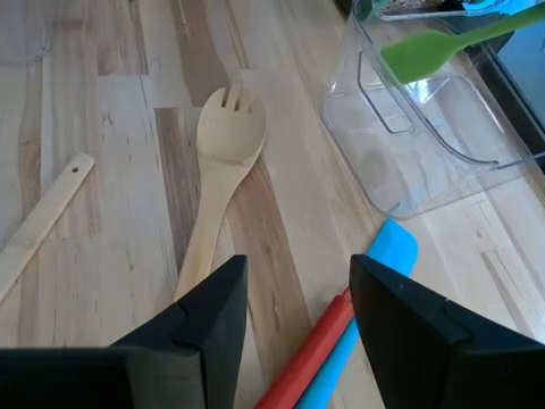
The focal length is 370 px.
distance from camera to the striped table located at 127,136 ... 0.305 metres
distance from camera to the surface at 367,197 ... 0.339 metres
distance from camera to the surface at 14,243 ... 0.241 metres
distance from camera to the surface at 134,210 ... 0.277 metres
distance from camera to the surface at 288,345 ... 0.259 metres
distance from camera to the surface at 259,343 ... 0.255 metres
